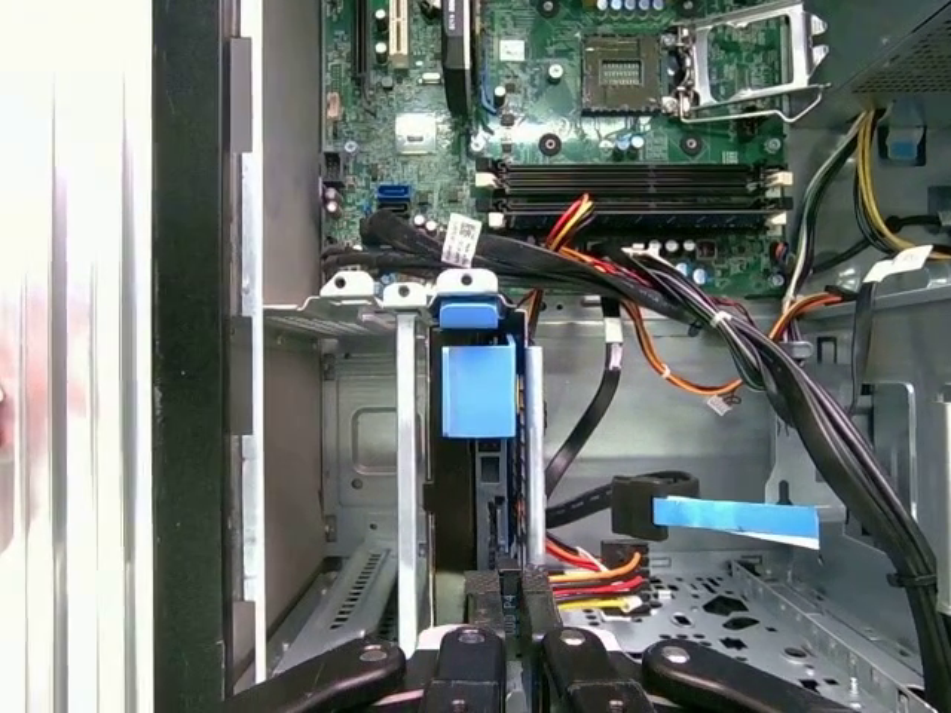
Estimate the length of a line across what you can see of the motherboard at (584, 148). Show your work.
Actual size ≈ 24.3 cm
Edge pixels: (324, 148), (785, 148)
Apparent size = 785 - 324 = 461 px
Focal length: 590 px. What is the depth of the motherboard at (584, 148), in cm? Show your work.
Depth = focal length · actual size / apparent size = 590 · 24.3 / 461 = 31.1 cm
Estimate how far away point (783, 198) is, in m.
0.29
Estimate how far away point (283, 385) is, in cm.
24.9
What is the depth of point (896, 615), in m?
0.23
